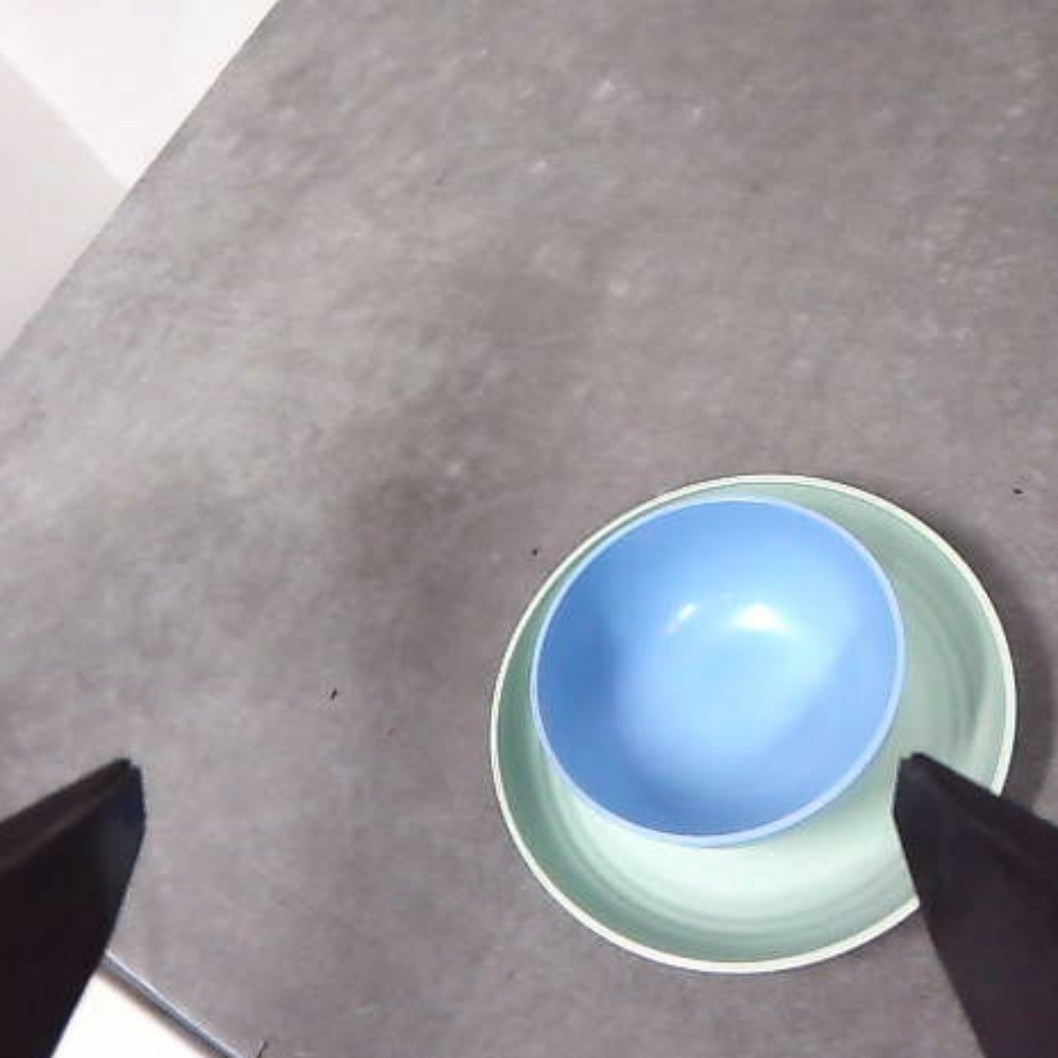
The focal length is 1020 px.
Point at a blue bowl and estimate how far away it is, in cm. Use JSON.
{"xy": [720, 665], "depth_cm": 42.8}
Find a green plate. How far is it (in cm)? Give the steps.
Position in the image: (802, 897)
Edge pixels: (597, 931), (898, 508)
Span in pixels = sqrt((898 - 597)^2 + (931 - 508)^2) = 519 px
Physical span ≈ 20.0 cm
Depth = focal length * physical span / span in pixels = 1020 * 20.0 / 519 = 39.3 cm
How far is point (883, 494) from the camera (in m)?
0.441
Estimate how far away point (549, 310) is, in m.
0.588
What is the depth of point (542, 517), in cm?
51.3
